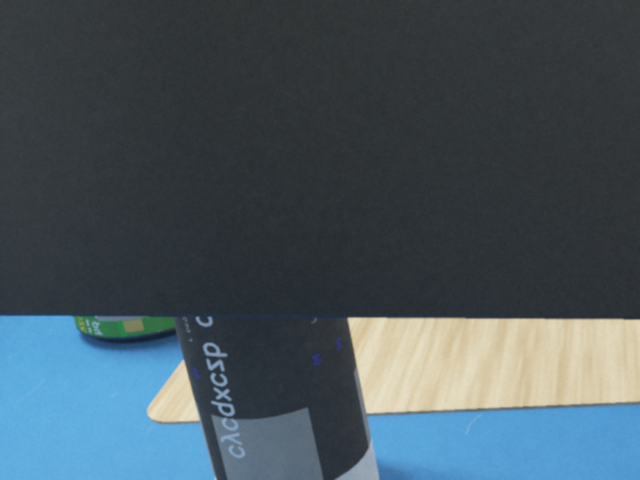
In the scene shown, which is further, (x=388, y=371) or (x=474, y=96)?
(x=388, y=371)

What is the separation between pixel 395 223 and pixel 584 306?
33 mm

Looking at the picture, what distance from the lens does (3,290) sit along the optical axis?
0.711ft

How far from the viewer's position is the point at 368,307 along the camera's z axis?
0.603ft

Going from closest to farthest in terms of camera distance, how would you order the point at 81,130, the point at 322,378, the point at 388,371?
the point at 81,130, the point at 322,378, the point at 388,371

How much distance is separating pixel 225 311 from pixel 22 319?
324mm

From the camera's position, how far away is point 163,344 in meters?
0.439

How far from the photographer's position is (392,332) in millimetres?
405

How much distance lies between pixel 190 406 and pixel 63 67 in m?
0.210

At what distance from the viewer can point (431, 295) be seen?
0.584 ft

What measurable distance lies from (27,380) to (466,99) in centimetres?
31.2

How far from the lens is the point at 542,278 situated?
0.169m

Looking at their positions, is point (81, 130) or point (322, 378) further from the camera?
point (322, 378)

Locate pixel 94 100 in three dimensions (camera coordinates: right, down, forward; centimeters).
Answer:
(-4.0, -2.5, 19.0)

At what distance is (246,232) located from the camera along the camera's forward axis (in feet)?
0.616

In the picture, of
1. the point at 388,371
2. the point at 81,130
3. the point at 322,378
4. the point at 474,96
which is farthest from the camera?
the point at 388,371

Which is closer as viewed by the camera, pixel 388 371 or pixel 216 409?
pixel 216 409

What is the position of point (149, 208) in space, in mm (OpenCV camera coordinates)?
(-31, -6, 194)

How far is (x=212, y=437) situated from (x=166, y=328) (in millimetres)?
146

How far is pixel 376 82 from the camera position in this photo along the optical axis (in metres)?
0.167

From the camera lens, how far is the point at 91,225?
201 mm

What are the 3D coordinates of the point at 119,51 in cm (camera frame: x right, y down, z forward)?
(-3.4, -3.2, 18.4)

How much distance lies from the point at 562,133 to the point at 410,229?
3.0 centimetres
